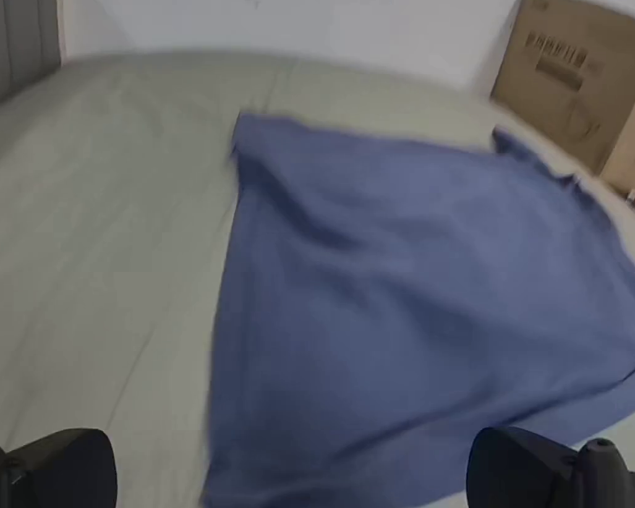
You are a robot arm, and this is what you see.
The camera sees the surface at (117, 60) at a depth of 26.6 in.
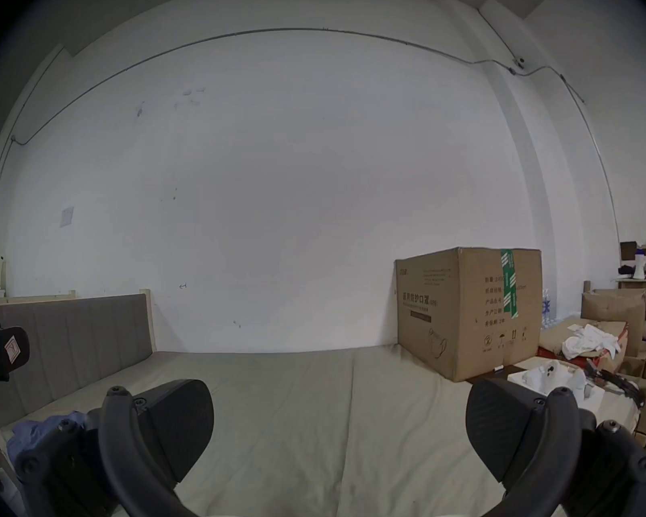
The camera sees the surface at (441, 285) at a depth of 31.7 in.
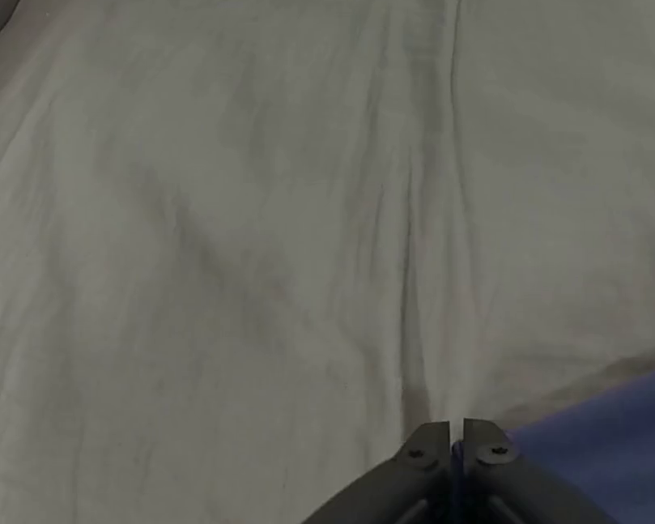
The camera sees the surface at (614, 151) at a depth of 6.2 in.
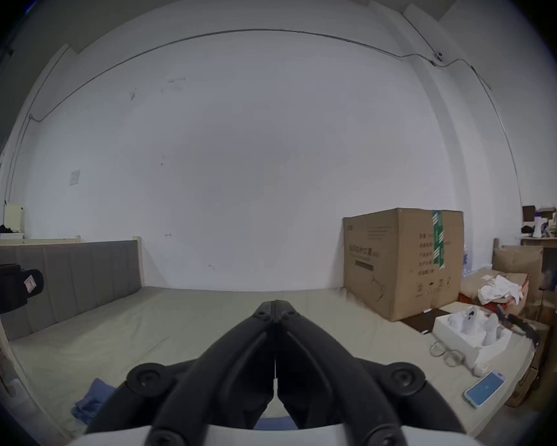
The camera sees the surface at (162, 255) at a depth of 45.6 in.
